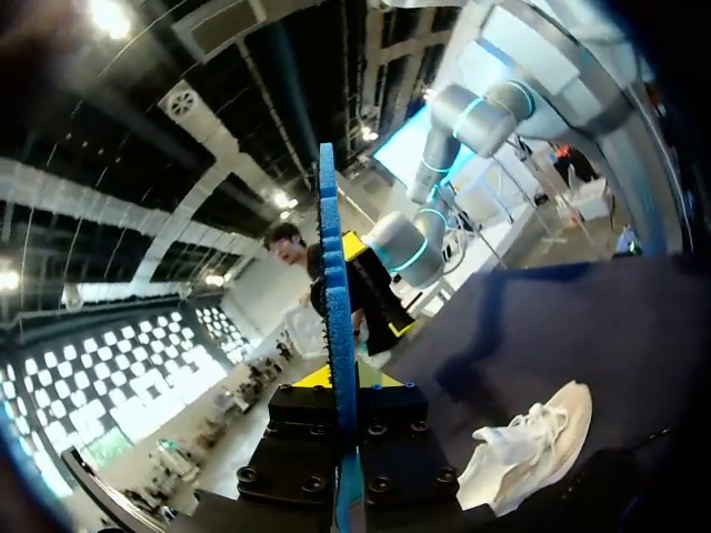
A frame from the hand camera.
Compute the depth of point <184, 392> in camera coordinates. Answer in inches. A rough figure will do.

Roughly 223 inches.

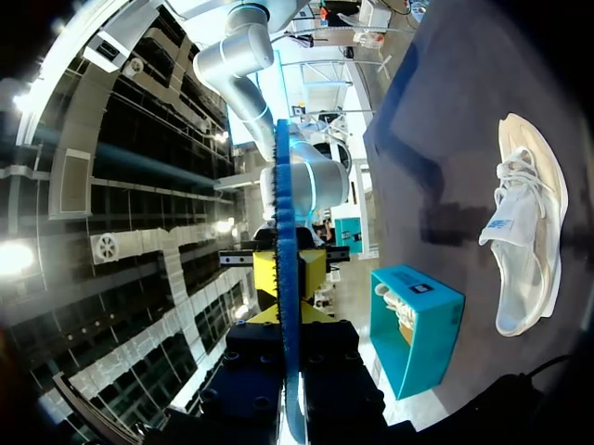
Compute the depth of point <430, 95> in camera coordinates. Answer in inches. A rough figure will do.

Roughly 12 inches.

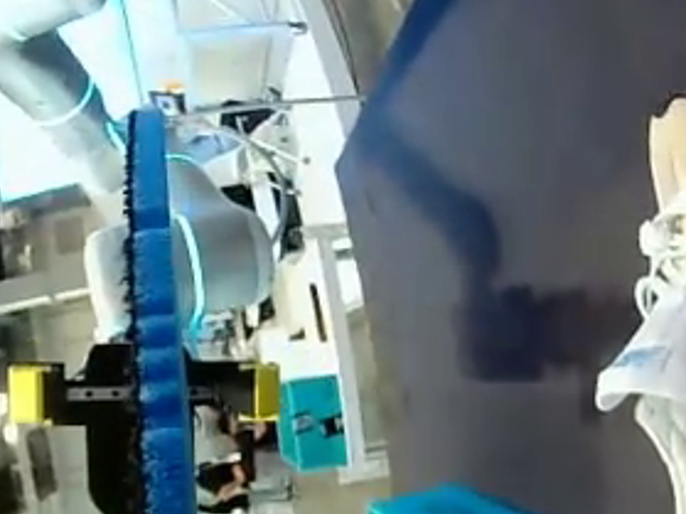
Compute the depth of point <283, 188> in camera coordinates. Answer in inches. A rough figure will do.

Roughly 167 inches.

